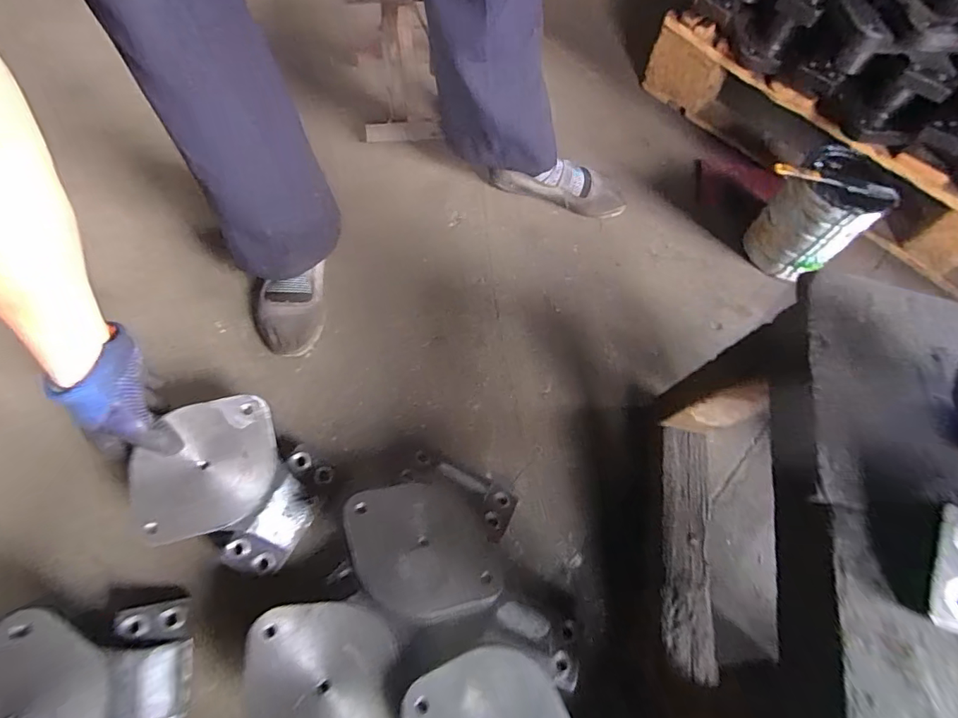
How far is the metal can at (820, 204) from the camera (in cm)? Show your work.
Opposite edges: (745, 256), (866, 158)
Physical size ~ 23.7 cm
Size in the image = sqrt((866 - 745)**2 + (256 - 158)**2) = 156 px
Focal length ~ 470 px
Distance from the camera = focal length * physical size / size in the image = 470 * 23.7 / 156 = 71.4 cm
